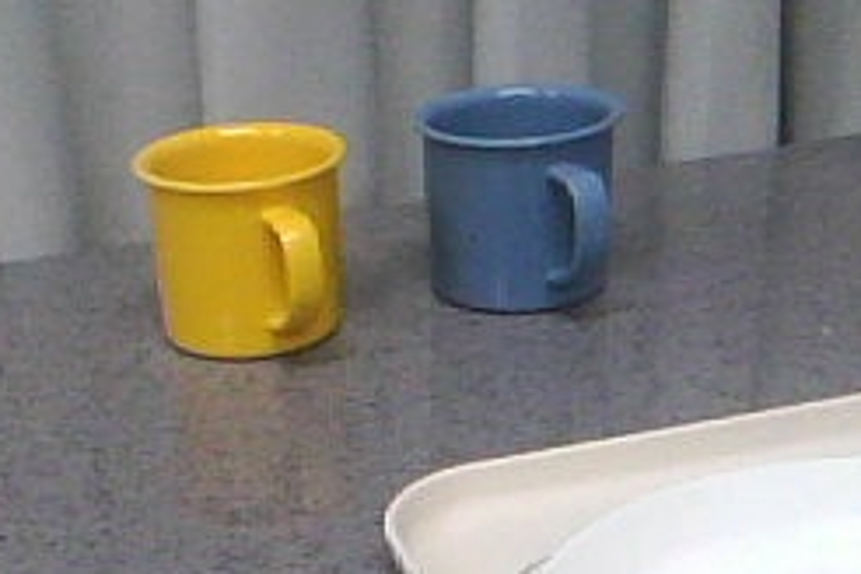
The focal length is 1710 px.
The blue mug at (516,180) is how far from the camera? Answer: About 0.621 metres
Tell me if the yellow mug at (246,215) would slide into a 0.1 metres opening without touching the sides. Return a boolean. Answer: True
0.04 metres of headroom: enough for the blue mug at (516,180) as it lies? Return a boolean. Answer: False
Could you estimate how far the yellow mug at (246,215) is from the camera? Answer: About 0.599 metres
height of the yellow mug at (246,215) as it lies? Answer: About 0.068 metres
